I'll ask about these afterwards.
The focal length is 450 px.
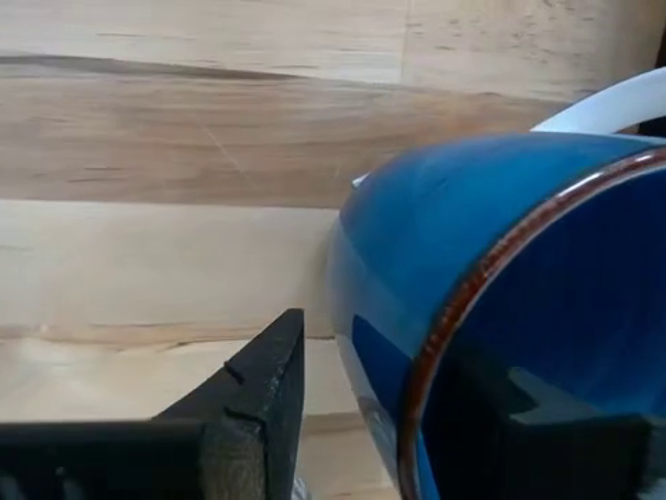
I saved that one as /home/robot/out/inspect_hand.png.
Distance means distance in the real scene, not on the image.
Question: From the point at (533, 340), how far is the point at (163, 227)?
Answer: approximately 12.4 cm

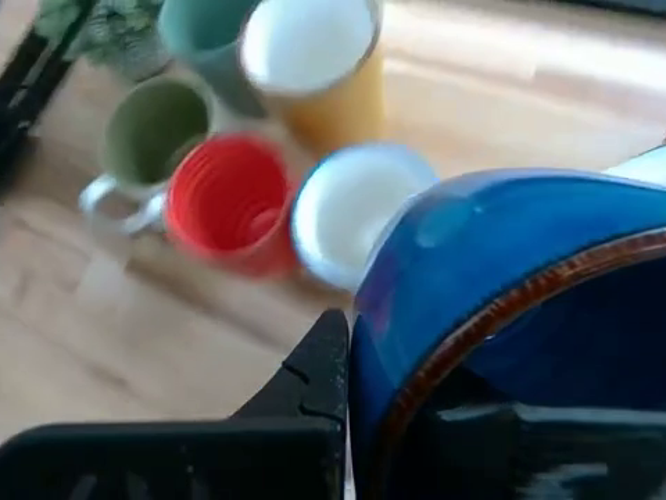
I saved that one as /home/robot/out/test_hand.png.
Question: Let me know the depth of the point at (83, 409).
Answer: approximately 42.2 cm

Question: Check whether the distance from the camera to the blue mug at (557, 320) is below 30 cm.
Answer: yes

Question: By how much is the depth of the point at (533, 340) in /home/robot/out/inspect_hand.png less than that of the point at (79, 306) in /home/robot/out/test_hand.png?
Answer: 31.7 cm

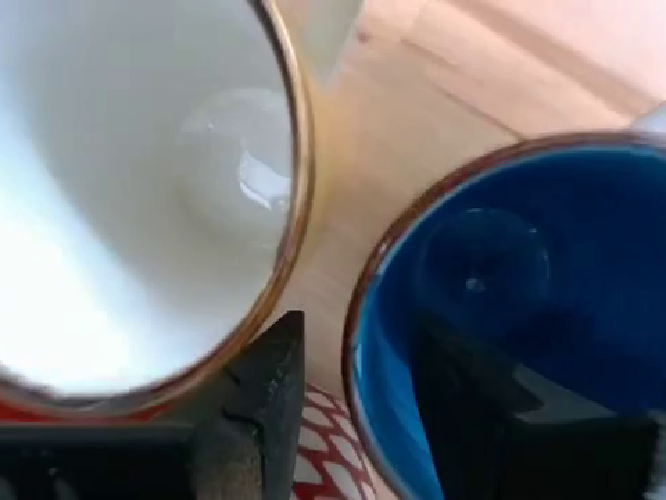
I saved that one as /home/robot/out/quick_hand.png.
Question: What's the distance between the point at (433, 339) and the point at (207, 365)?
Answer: approximately 4.3 cm

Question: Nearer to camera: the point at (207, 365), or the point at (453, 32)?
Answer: the point at (207, 365)

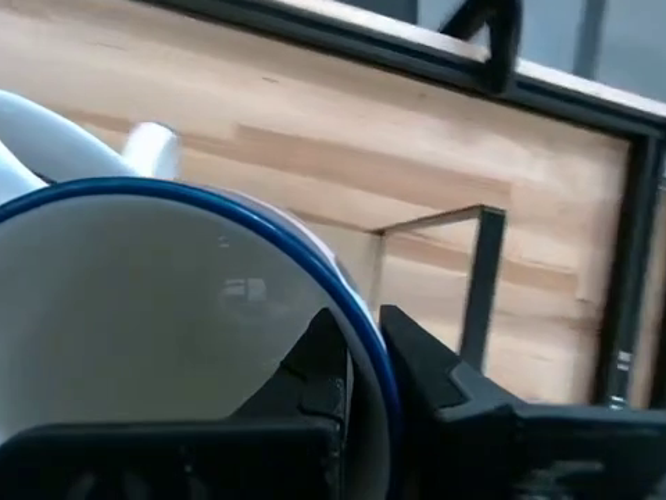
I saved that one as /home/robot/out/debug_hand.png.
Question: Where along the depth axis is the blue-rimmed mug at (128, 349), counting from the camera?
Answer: approximately 11.4 cm

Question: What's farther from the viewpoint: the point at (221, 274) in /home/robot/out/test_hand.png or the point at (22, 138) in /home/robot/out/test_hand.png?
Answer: the point at (22, 138) in /home/robot/out/test_hand.png

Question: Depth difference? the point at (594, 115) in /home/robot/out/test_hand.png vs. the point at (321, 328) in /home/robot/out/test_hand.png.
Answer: approximately 31.0 cm

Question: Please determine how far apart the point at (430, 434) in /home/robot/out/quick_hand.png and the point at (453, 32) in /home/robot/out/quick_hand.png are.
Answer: approximately 19.2 cm

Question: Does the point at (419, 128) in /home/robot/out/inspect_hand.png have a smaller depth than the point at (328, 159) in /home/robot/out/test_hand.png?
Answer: yes

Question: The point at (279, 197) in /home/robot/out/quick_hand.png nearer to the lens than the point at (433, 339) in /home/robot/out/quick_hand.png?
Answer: no

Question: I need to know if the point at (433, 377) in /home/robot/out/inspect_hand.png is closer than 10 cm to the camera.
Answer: yes

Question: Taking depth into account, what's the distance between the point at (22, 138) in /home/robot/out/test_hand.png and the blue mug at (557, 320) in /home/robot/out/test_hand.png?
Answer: approximately 61.0 cm

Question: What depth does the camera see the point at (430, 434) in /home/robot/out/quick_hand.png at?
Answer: approximately 8.9 cm

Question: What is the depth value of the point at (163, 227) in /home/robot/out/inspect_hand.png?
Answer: approximately 15.1 cm

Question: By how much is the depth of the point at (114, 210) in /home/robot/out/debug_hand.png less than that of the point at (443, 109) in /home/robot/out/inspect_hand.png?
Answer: 7.2 cm

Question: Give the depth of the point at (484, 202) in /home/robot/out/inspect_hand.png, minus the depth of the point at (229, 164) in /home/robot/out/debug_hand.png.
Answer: -25.8 cm

